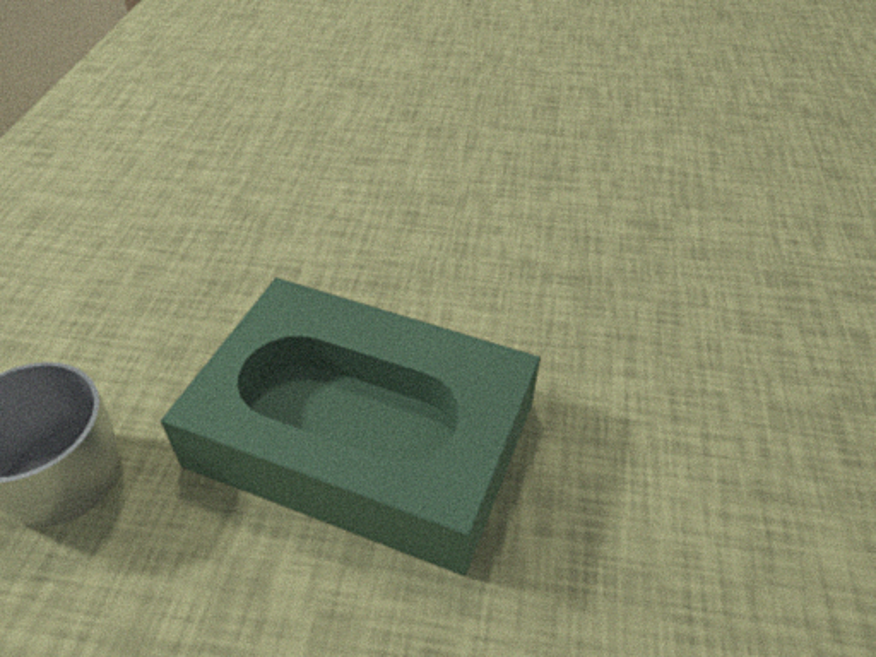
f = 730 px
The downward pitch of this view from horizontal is 47°.
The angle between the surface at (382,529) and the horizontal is 90°.
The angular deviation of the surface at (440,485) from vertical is 90°.
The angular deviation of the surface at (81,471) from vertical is 4°.
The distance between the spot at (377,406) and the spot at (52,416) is 5 inches.
